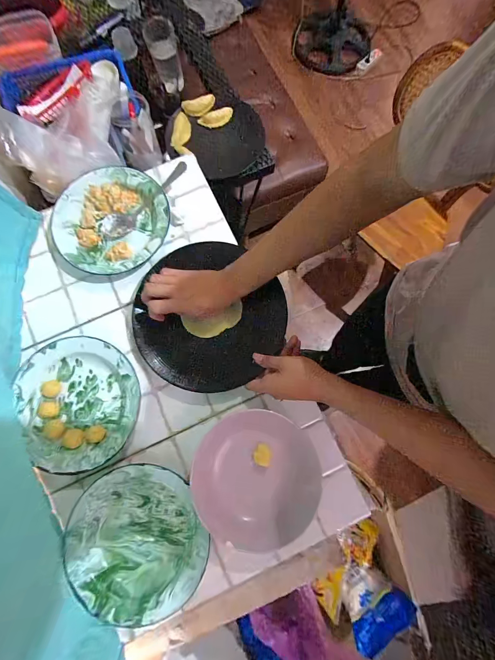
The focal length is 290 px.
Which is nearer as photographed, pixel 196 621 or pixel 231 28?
pixel 196 621

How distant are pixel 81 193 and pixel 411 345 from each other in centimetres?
64.4

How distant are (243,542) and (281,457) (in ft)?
0.422

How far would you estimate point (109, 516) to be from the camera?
1.530ft

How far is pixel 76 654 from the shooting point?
0.379 m

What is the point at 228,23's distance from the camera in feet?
4.037

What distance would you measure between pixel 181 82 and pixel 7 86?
17.11 inches

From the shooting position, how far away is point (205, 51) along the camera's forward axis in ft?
3.611

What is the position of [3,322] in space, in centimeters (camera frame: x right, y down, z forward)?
(-43.4, -1.4, 51.8)

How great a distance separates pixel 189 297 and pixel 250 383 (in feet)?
0.572

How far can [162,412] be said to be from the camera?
1.663ft

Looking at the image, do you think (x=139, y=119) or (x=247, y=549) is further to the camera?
(x=139, y=119)

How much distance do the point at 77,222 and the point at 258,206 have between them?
74.4cm

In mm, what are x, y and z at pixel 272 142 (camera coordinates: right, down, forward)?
(100, -744, 1158)

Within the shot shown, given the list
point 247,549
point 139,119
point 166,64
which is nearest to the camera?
point 247,549

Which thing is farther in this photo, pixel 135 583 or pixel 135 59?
pixel 135 59

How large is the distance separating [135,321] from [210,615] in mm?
478

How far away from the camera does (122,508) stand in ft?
1.547

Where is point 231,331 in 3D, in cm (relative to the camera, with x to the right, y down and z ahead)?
(-2.8, 0.2, 52.1)

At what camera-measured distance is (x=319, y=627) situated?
673 millimetres

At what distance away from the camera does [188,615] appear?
44.1 cm

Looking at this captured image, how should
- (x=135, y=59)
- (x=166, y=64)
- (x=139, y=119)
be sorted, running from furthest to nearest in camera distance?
(x=135, y=59), (x=166, y=64), (x=139, y=119)

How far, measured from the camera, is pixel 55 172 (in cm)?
55.2
